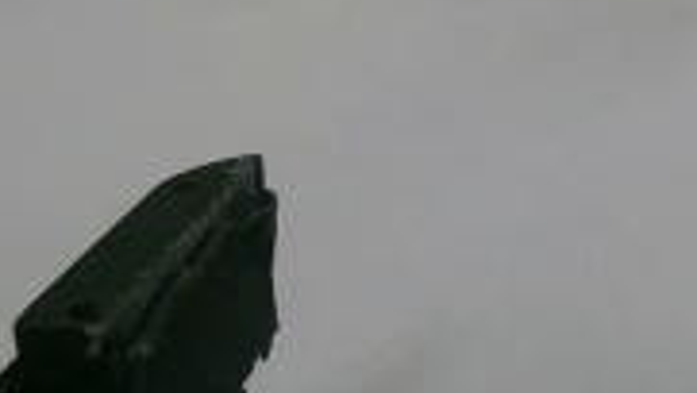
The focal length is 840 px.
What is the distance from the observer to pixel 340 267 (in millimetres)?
213

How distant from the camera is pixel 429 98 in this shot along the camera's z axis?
0.848 ft

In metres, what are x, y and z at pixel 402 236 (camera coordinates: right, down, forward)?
(0.014, 0.010, 0.215)

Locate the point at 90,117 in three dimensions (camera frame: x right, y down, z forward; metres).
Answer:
(-0.081, -0.026, 0.287)

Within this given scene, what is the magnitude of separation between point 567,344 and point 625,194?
0.050 m

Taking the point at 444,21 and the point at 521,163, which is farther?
the point at 444,21

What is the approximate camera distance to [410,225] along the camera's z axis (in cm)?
21.8

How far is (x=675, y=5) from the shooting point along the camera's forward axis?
0.269 m

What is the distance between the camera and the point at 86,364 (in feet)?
0.232

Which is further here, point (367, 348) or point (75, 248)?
point (75, 248)

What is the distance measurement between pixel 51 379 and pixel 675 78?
0.700ft

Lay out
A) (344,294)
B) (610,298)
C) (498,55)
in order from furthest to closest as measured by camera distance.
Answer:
(498,55)
(344,294)
(610,298)

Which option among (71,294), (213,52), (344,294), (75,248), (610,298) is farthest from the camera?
(213,52)

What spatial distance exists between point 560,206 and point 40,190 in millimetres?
151

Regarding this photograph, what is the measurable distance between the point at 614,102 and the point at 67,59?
0.196 meters

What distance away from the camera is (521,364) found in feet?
0.587

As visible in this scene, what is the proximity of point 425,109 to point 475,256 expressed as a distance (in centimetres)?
6.5

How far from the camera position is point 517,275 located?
0.647 feet

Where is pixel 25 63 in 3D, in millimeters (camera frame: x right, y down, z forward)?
(-114, -48, 324)

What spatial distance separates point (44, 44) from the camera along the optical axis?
1.088 feet

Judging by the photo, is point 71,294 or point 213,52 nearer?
point 71,294

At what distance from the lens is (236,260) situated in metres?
0.091

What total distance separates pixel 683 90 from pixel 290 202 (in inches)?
4.67
